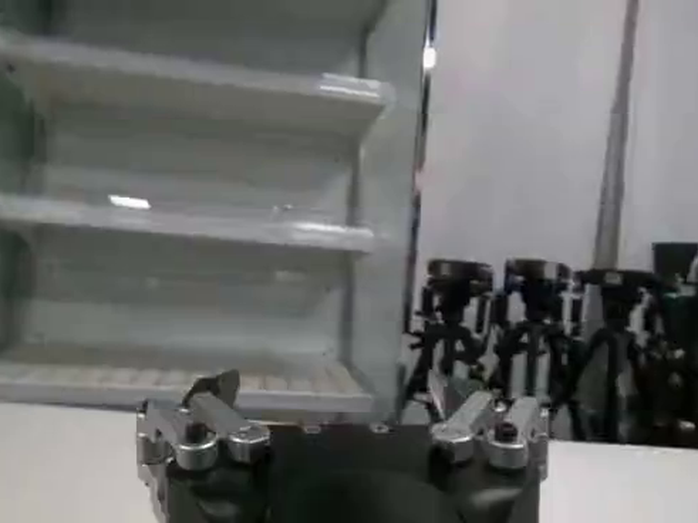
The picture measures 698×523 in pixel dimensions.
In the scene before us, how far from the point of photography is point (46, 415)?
1.906ft

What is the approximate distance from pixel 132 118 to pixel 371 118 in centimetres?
69.2

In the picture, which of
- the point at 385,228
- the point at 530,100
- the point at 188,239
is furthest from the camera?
the point at 530,100

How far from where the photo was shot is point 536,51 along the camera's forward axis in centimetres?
189.2

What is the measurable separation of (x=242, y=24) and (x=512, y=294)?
1154 millimetres

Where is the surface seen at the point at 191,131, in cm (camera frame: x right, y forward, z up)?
(-47.0, 136.0, 38.6)

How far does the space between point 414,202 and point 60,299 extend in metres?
1.002

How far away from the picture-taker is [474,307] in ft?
4.069

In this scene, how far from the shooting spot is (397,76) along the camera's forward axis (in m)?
1.159

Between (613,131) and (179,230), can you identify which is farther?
(613,131)

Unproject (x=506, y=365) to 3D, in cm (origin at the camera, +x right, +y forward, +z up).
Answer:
(41.8, 128.9, -28.0)

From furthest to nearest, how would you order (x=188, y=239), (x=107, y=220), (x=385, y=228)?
(x=188, y=239)
(x=385, y=228)
(x=107, y=220)

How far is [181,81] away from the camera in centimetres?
105.7

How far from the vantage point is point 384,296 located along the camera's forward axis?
43.27 inches

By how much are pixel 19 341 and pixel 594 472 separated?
1.339m

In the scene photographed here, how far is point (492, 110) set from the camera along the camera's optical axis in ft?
6.060

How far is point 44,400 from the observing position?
2.932 feet

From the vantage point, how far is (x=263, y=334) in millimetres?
1379

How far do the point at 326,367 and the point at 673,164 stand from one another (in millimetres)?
1701

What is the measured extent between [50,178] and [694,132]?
2.403m

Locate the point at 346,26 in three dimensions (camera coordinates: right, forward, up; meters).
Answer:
(-0.012, 1.491, 0.743)

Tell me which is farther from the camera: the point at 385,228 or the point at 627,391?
the point at 627,391

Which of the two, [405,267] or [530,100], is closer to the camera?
[405,267]
